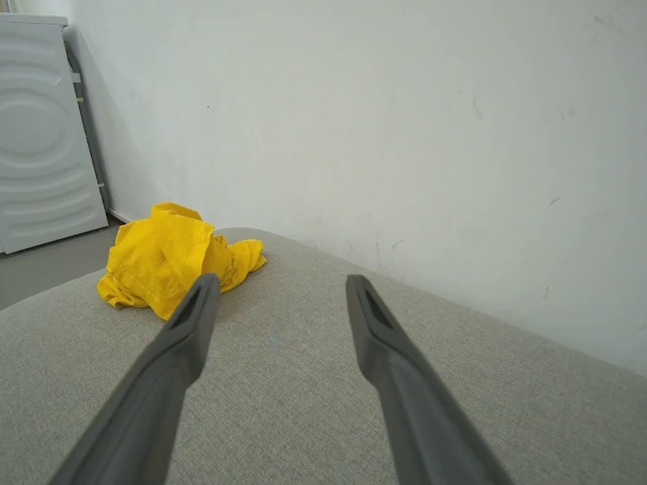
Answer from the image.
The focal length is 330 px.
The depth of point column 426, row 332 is 37 cm.
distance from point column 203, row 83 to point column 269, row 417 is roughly 82 cm
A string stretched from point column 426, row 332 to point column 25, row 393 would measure 39 cm.
